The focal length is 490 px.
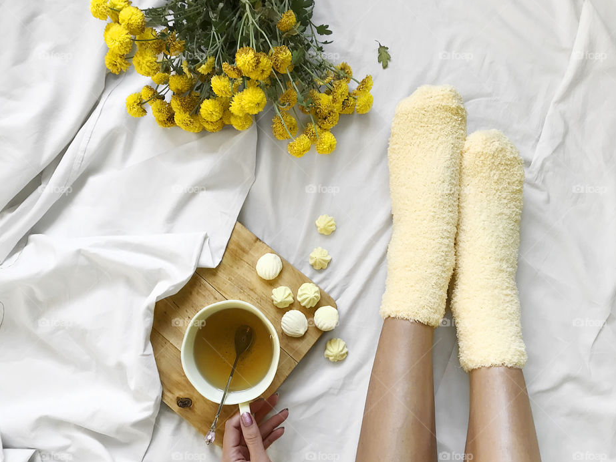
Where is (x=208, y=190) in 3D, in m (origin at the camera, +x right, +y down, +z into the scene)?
(-0.17, -0.07, 0.84)

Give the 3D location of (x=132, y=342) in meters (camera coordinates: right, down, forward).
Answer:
(-0.28, 0.18, 0.78)

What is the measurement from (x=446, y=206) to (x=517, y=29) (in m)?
0.35

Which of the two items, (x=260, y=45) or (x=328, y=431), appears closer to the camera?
(x=260, y=45)

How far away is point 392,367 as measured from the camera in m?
0.74

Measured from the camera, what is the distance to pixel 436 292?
77 centimetres

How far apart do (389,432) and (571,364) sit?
0.34 metres

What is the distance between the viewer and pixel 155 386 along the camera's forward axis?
780mm

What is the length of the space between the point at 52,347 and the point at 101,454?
19 cm

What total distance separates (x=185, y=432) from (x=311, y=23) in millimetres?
705

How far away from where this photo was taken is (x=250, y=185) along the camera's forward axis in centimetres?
85

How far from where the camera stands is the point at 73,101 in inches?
32.9

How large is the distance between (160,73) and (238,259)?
0.31m

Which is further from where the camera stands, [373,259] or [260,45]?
[373,259]

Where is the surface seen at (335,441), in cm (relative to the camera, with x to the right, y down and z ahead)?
(5, 35, 82)

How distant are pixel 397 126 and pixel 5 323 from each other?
73 cm

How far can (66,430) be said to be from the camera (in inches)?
31.3

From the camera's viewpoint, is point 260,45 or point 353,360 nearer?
point 260,45

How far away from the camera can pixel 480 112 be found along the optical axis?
34.1 inches

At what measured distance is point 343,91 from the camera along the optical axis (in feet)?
2.44

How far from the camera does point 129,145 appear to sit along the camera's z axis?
848mm
